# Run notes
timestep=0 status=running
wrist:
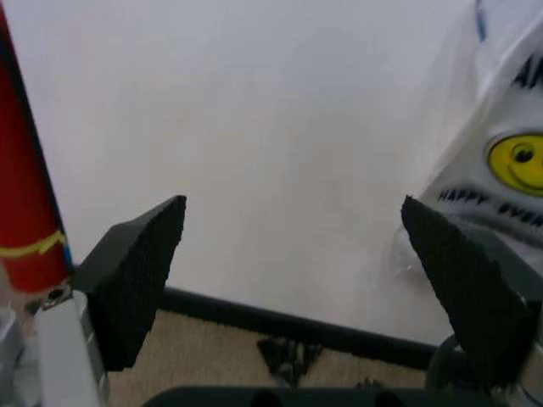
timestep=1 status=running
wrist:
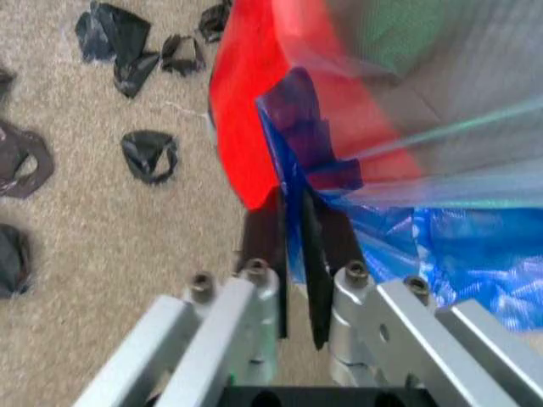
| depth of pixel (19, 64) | 33cm |
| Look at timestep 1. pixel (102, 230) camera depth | 33cm |
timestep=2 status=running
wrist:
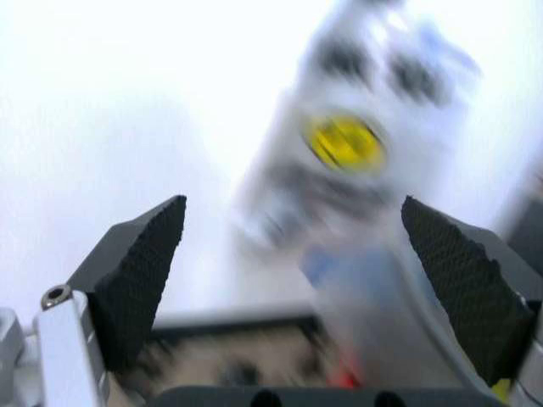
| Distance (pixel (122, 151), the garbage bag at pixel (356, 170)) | 33cm |
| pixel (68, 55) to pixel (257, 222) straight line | 29cm |
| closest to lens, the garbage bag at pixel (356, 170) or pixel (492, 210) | the garbage bag at pixel (356, 170) |
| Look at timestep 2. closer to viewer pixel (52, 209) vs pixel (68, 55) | pixel (68, 55) |
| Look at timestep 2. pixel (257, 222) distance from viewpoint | 44cm |
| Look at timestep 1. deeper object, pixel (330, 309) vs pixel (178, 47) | pixel (178, 47) |
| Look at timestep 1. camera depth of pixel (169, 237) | 35cm |
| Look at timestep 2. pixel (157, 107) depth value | 34cm |
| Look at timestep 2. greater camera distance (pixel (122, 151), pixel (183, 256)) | pixel (183, 256) |
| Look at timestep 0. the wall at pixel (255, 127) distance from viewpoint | 42cm |
